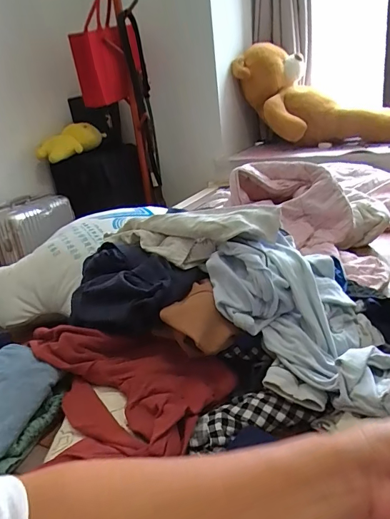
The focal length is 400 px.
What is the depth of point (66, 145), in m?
1.71
